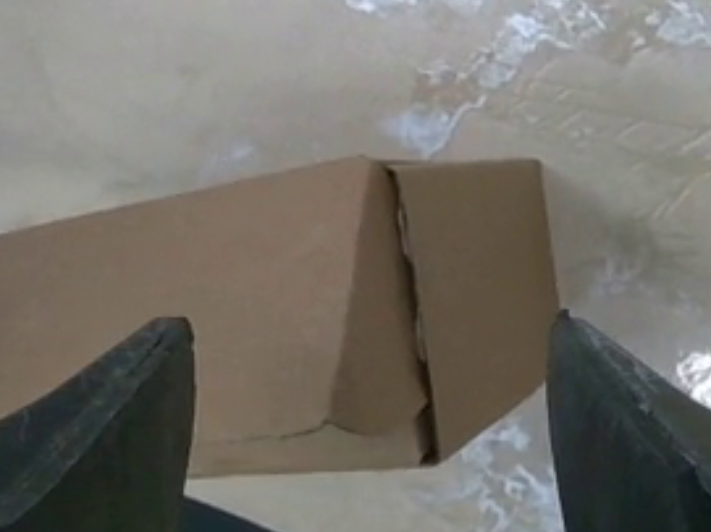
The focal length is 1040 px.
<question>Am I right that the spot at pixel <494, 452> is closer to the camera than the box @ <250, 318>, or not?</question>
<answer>no</answer>
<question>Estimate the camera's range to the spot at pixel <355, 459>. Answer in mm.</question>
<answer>195 millimeters</answer>
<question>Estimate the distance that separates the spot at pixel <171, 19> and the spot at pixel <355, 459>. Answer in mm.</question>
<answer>201 millimeters</answer>
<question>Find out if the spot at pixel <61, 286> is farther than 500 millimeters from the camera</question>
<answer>no</answer>
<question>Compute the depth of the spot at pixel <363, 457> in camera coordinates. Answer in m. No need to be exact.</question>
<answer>0.19 meters</answer>
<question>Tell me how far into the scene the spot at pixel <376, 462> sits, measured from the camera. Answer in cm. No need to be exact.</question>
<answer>20 centimeters</answer>
